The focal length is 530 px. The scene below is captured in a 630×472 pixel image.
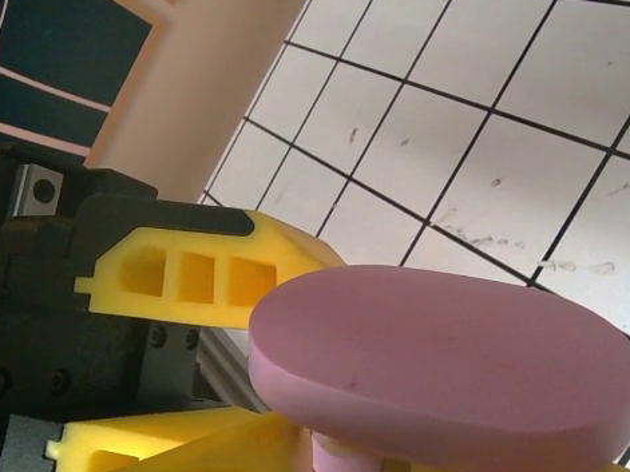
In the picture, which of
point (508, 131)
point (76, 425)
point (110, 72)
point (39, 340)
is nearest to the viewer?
point (76, 425)

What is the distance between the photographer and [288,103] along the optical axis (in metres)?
0.580

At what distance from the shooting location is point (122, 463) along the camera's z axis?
0.359 ft

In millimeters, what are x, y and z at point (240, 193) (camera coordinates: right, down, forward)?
(-82, -48, 596)

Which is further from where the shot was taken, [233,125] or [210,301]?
[233,125]

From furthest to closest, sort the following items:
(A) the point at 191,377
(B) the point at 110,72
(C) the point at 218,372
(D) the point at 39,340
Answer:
(B) the point at 110,72 > (C) the point at 218,372 > (A) the point at 191,377 > (D) the point at 39,340

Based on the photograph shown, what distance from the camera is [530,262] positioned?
34.6 cm

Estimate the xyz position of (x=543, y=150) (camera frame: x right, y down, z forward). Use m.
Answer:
(0.162, -0.061, 0.363)

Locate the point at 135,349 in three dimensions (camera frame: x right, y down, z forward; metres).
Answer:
(-0.050, 0.032, 0.152)

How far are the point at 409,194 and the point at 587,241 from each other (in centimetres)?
14.9

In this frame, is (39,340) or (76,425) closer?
(76,425)

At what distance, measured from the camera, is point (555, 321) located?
0.262ft

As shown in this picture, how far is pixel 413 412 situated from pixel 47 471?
0.279 feet

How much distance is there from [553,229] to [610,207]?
0.038 metres

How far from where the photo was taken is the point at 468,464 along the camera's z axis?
62mm

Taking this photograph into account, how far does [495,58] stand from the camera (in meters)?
0.412

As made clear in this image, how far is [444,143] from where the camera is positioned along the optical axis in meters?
0.423

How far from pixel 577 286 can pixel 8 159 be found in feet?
1.014

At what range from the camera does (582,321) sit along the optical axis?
80 mm

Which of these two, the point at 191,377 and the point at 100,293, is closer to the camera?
the point at 100,293

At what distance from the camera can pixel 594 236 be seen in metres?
0.322

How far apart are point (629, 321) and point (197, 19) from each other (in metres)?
0.556
